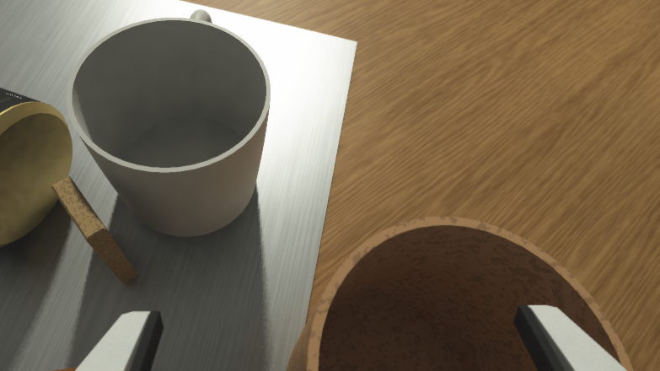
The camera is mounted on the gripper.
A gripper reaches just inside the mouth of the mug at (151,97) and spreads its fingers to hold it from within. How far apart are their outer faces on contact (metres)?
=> 0.082 metres
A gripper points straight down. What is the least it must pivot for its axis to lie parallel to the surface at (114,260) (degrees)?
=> 0 degrees
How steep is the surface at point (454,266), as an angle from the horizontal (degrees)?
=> 89 degrees
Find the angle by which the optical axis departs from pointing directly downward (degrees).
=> 29 degrees
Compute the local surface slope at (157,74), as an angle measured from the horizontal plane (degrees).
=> 87 degrees
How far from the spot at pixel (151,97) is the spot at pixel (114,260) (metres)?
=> 0.096 metres
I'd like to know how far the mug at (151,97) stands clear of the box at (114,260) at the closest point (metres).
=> 0.012 metres
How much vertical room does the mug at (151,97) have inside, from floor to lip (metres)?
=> 0.073 metres
